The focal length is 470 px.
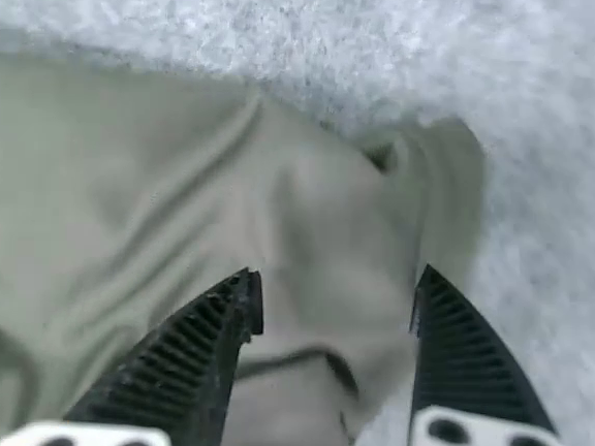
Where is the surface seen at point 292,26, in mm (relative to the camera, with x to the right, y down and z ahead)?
(-1, -50, 118)

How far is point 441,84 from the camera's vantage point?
0.123m

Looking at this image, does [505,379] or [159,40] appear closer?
[505,379]

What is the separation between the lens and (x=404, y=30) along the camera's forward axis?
117 millimetres

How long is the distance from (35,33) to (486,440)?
140 mm

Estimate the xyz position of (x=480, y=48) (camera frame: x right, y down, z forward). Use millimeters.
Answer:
(46, -44, 118)

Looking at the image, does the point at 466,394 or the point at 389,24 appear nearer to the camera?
the point at 466,394

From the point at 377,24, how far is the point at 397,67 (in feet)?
0.039

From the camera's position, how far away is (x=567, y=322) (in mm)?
164

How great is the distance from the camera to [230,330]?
109mm

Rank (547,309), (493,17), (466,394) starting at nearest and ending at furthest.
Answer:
(466,394), (493,17), (547,309)

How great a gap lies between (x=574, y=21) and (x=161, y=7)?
101 millimetres

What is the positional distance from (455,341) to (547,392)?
0.113 m

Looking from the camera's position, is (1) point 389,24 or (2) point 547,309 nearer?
(1) point 389,24

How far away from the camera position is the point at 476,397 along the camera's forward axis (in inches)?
3.34

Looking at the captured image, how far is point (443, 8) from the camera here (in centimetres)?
11.4

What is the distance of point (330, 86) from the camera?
0.410 feet

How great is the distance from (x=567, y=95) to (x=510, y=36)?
0.023 meters

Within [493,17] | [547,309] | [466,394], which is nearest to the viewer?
[466,394]

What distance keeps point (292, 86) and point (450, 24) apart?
42 millimetres

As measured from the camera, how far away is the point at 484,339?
0.329 ft

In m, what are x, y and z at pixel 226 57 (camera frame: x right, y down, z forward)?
(-0.019, -0.044, 0.123)

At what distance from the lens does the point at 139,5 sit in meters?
0.118
